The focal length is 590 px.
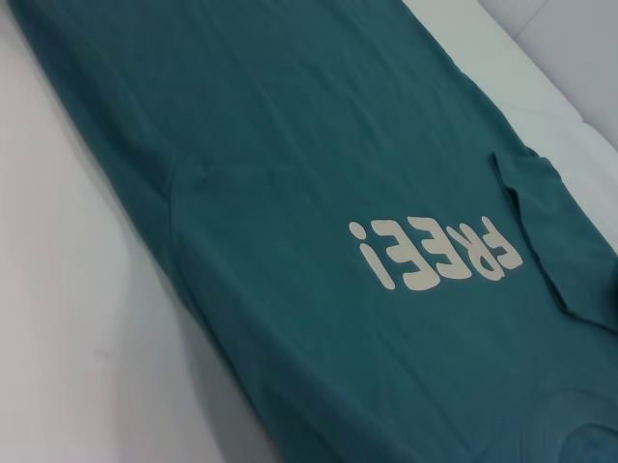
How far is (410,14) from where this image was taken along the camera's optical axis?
28.75 inches

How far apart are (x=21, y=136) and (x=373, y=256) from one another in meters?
0.200

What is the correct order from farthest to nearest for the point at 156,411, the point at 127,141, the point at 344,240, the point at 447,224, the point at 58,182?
the point at 447,224
the point at 344,240
the point at 127,141
the point at 58,182
the point at 156,411

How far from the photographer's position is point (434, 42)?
700 mm

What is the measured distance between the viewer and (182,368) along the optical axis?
0.791 ft

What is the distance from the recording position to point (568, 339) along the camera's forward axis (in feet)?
1.374

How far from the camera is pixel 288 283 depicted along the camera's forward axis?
300 mm

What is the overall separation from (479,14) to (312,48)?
1.858 ft

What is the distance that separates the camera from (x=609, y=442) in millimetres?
362

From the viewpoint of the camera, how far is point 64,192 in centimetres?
26.6

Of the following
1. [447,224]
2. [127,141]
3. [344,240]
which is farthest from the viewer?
[447,224]

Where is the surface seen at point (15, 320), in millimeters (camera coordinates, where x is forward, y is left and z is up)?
(216, 104, -31)

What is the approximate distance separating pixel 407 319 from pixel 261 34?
10.69 inches

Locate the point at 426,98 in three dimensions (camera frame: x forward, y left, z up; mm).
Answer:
(580, -121, 134)

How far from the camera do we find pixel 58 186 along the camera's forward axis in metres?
0.267

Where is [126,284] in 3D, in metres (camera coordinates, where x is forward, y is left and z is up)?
(0.252, 0.075, -0.021)

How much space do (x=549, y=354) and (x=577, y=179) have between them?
0.352 m

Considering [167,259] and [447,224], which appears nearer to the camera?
[167,259]

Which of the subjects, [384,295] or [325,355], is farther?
[384,295]

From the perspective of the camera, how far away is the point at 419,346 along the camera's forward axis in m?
0.322

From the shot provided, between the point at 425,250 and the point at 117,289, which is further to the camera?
the point at 425,250

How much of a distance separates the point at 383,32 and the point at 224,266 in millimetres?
451

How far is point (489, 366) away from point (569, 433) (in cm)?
6.1
